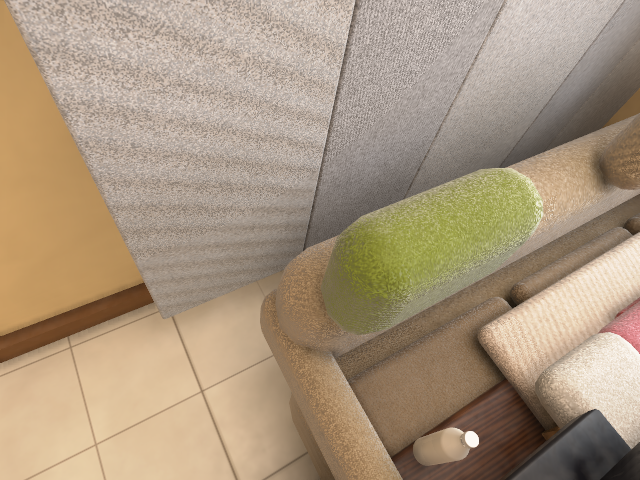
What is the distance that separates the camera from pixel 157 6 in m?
0.584

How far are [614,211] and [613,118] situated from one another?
32.52 inches

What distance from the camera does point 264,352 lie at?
1629 millimetres

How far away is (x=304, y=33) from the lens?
29.47 inches

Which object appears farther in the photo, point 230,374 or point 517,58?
point 230,374

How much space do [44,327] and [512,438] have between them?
159.6cm

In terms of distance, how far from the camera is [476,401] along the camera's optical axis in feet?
3.609

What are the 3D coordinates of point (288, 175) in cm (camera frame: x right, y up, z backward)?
(-8.6, 17.6, -108.0)

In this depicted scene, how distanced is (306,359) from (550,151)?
1.042 metres

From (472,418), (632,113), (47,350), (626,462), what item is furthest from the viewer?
(632,113)

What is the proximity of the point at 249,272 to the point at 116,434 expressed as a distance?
73.6 centimetres

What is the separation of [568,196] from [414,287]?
818 mm

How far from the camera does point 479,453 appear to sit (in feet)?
3.351

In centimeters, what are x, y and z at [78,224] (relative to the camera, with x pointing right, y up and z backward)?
(-72.7, 4.7, -119.2)

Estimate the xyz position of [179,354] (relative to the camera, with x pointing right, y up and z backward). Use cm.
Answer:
(-55.9, -45.6, -157.6)

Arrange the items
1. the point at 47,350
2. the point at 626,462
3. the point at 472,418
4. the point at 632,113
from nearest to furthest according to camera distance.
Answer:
the point at 626,462
the point at 472,418
the point at 47,350
the point at 632,113

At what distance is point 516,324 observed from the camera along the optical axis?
1185mm

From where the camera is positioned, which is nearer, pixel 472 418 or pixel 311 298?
pixel 311 298

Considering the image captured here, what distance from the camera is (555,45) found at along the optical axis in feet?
4.090

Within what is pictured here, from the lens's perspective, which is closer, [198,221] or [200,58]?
[200,58]

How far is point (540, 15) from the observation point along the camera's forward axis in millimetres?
1081

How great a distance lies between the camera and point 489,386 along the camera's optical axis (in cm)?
115.2

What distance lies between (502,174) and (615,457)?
26.35 inches
